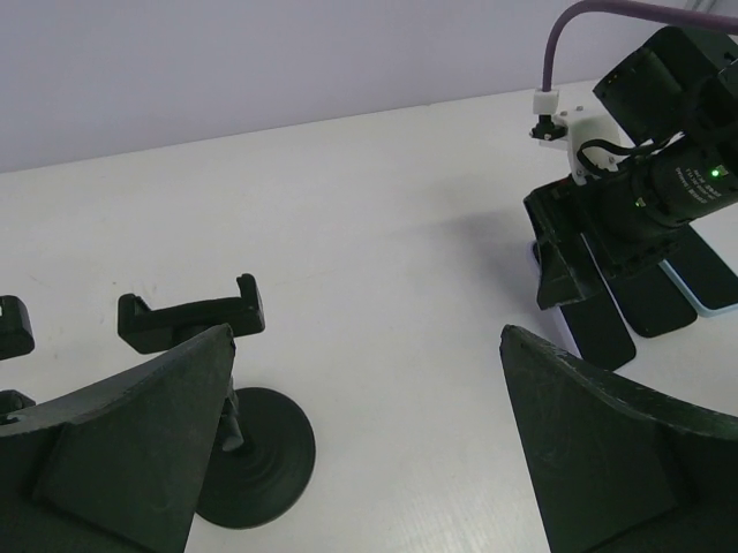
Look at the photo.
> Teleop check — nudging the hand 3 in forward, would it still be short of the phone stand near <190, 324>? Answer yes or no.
No.
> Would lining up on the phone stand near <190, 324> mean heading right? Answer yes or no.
No.
